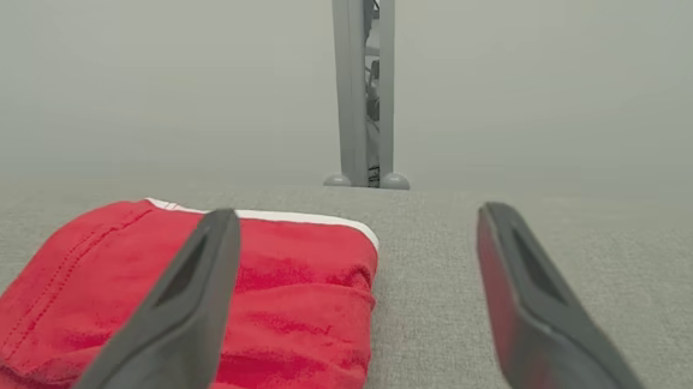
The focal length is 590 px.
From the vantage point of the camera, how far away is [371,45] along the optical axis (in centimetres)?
72.0

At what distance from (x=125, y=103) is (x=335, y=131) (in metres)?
0.284

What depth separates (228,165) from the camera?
31.94 inches

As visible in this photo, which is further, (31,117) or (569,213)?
(31,117)

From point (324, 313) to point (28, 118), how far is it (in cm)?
71.6

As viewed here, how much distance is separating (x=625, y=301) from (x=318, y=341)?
0.184 meters

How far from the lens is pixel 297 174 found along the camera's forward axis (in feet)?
2.644

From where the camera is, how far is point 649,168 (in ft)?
2.412

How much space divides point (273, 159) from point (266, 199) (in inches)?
13.71

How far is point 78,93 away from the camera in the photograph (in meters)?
0.788

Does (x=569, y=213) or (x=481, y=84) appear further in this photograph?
(x=481, y=84)

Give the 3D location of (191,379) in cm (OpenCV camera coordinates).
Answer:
(-2.1, 2.5, 8.5)

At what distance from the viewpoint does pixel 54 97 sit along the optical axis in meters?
0.794

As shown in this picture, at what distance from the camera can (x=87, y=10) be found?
72.9 cm

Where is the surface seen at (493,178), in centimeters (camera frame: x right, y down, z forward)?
(18.9, -2.1, 77.6)

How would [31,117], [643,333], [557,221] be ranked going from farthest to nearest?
1. [31,117]
2. [557,221]
3. [643,333]

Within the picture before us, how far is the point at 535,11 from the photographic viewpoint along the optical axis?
26.22 inches

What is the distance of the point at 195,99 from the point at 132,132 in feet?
0.351

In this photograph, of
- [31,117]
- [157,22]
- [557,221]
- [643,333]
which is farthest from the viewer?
[31,117]

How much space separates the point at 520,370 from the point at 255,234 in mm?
235

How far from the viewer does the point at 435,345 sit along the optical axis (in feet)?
1.000

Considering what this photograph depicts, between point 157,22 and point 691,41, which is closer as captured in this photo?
point 691,41

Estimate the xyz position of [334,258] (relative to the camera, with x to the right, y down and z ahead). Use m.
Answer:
(-0.006, 0.031, 0.298)
